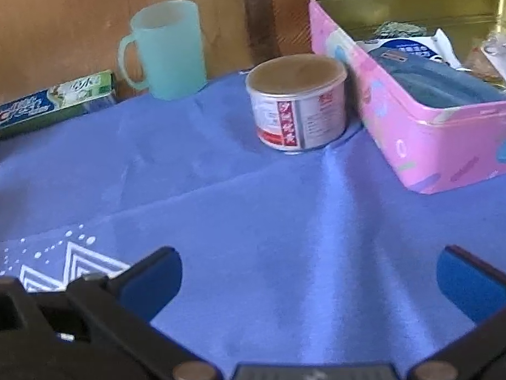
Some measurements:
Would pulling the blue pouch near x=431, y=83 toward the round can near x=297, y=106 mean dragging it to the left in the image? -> yes
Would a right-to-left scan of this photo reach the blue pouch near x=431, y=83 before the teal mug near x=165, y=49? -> yes
